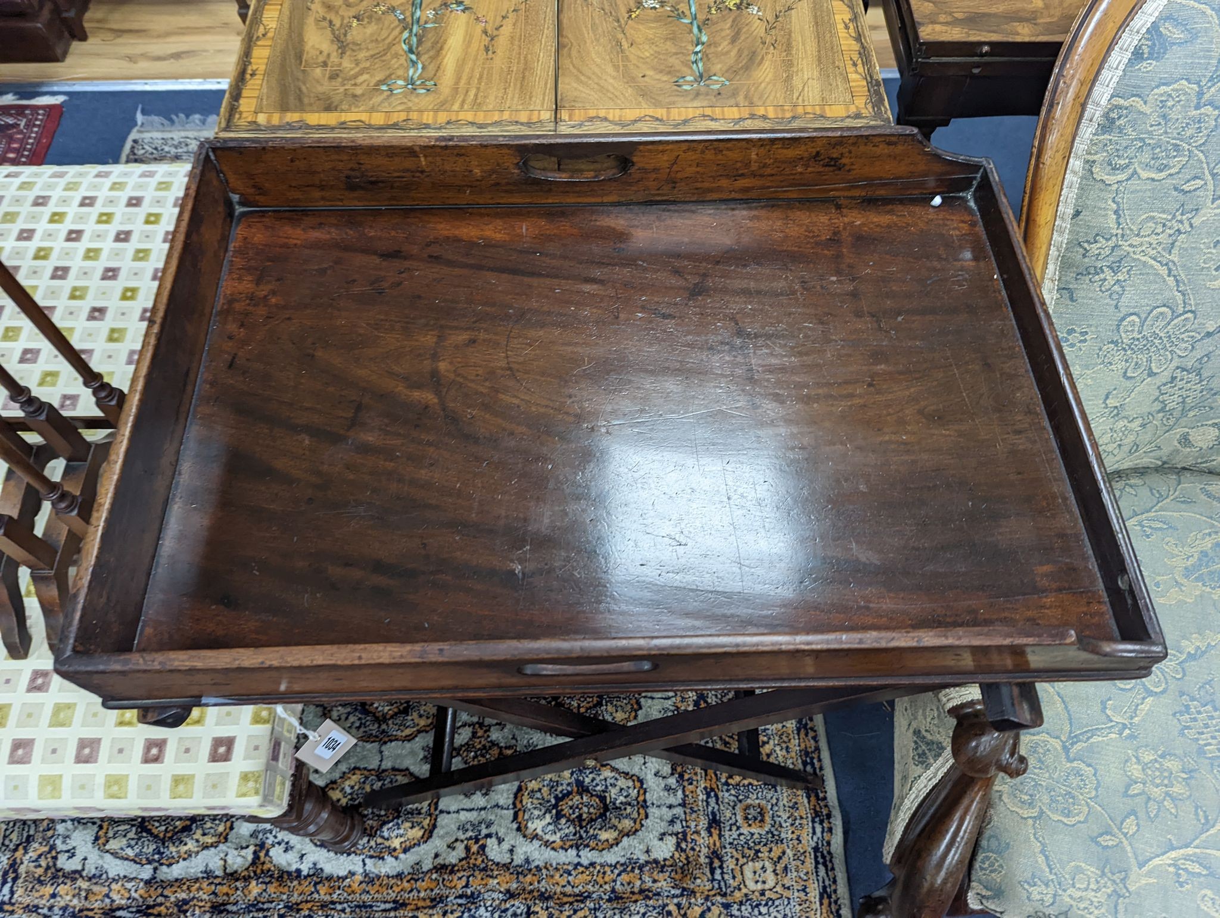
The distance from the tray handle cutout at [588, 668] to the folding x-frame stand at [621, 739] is 35.1 centimetres.
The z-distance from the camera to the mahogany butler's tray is 85.1 centimetres.
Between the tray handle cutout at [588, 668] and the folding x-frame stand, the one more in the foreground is the tray handle cutout.
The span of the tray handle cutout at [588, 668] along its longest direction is 9.4 centimetres.
